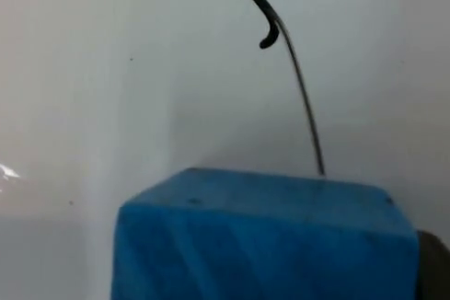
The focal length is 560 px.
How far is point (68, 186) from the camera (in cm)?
15.8
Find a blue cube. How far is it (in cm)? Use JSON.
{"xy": [266, 250], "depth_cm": 9.4}
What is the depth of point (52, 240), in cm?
16.0
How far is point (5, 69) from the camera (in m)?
0.16
